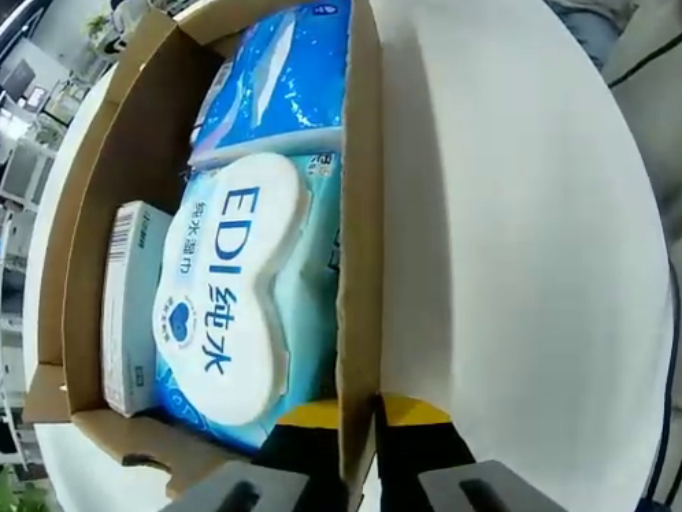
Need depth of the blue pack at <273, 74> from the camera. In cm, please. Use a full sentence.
From where the picture was taken, the blue pack at <273, 74> is about 13.1 centimetres away.
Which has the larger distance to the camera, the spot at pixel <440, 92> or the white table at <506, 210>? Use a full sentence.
Of the spot at pixel <440, 92> and the white table at <506, 210>, the more remote from the camera is the spot at pixel <440, 92>.
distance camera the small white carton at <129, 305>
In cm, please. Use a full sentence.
Along the camera's viewing axis, the small white carton at <129, 305> is 11.9 centimetres out.
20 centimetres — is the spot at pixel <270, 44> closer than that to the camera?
yep
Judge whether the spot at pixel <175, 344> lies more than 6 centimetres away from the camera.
yep
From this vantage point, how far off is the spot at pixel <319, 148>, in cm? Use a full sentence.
Looking through the camera, the spot at pixel <319, 148> is about 12.2 centimetres away.
